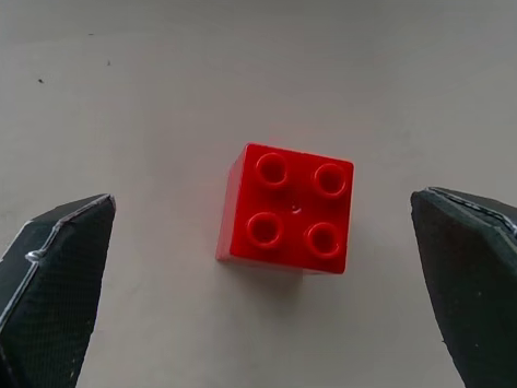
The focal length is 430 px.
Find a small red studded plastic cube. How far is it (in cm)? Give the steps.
Pixel: (289, 209)
Edge pixels: (280, 267), (295, 151)
Size in pixels = sqrt((295 - 280)^2 + (267 - 151)^2) = 117 px
Real size ≈ 3.1 cm
Distance = focal length * real size / size in pixels = 430 * 3.1 / 117 = 11.4 cm
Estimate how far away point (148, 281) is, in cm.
13.1
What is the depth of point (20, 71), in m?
0.145
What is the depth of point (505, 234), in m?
0.069
